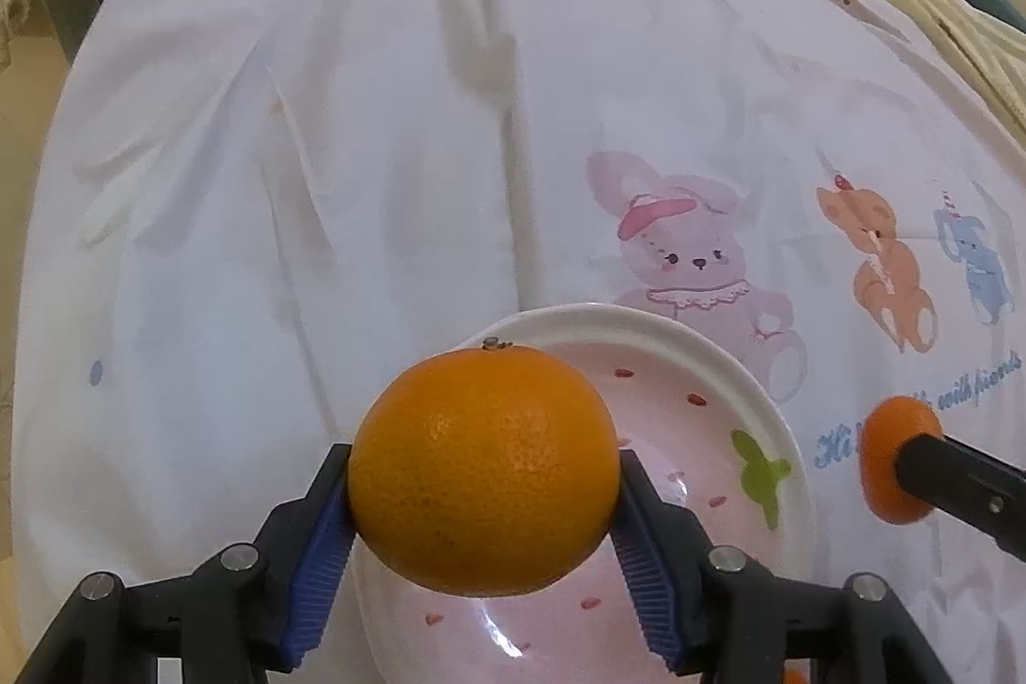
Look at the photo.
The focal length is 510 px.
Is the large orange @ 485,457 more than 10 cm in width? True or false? false
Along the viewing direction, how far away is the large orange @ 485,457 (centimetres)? 9.0
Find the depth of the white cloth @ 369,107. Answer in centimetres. 25.8
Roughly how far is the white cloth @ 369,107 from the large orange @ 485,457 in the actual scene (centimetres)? 22.9
